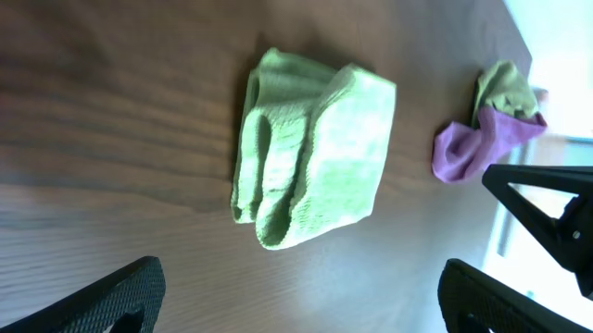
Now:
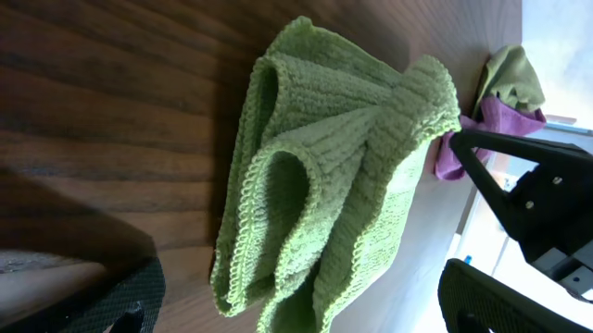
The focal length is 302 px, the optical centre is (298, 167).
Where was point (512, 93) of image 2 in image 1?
[507, 102]
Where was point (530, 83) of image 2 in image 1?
[520, 91]
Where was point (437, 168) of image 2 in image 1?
[434, 169]
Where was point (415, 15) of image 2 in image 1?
[376, 41]
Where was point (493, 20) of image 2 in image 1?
[476, 42]
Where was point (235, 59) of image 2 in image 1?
[241, 69]
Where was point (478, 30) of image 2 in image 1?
[457, 50]
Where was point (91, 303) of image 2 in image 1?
on the gripper
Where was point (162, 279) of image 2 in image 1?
on the gripper
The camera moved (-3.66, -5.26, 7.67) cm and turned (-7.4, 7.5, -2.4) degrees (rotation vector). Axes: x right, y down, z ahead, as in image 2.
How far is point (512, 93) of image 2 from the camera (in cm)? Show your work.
Match in image 1: (507, 102)
Lens distortion: small
With the camera's turn undone = (507, 102) rotated by (7.4, -7.5, 2.4) degrees = (462, 74)
Disparity in x = 462 - 512 = -50 px
Pixels from centre = 462 - 298 = 164 px
Depth = (focal length * move right - pixels from centre * move ahead) / disparity = (302 * (-3.66) - 164 * 7.67) / (-50) = (-1105.32 - 1257.88) / (-50) = -2363.2 / (-50) = 47.3 cm
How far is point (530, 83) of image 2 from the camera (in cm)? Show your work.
Match in image 1: (520, 91)
Lens distortion: small
With the camera's turn undone = (520, 91) rotated by (7.4, -7.5, 2.4) degrees = (475, 65)
Disparity in x = 475 - 530 = -55 px
Pixels from centre = 475 - 298 = 177 px
Depth = (focal length * move right - pixels from centre * move ahead) / disparity = (302 * (-3.66) - 177 * 7.67) / (-55) = (-1105.32 - 1357.59) / (-55) = -2462.91 / (-55) = 44.8 cm
